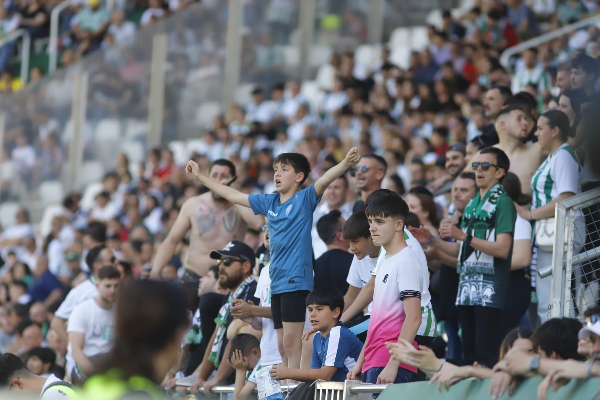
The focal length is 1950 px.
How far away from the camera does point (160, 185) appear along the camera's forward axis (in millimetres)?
34937

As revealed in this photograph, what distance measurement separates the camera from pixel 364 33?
41625 millimetres

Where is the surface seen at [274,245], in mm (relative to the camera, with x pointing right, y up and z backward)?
(-189, -340, -14414)

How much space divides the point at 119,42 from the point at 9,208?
4090 mm

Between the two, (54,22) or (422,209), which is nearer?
(422,209)

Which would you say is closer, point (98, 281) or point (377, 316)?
point (377, 316)

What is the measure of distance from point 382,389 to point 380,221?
1.56m

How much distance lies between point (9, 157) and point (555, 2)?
11.4 meters

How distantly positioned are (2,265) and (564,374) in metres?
26.5

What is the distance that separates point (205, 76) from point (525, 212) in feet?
81.9

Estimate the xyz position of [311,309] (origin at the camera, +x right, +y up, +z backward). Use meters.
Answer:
(0.08, -0.76, -13.41)

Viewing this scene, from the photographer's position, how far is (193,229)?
19.8 meters

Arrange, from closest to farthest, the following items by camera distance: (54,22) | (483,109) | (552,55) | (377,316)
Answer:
(377,316) → (483,109) → (552,55) → (54,22)

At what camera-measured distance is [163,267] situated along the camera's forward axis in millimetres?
19828

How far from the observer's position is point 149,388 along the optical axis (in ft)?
22.6

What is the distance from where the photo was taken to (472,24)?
36.3 meters

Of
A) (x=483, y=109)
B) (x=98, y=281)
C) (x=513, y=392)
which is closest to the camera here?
(x=513, y=392)

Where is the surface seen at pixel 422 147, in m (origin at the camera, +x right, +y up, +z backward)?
(1.65, 0.72, -26.34)

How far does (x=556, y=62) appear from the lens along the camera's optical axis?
96.1 feet

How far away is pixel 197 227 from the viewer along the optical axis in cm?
1972

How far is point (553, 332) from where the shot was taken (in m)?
9.98

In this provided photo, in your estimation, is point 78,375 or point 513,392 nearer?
point 513,392

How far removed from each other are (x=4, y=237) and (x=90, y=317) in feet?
60.3
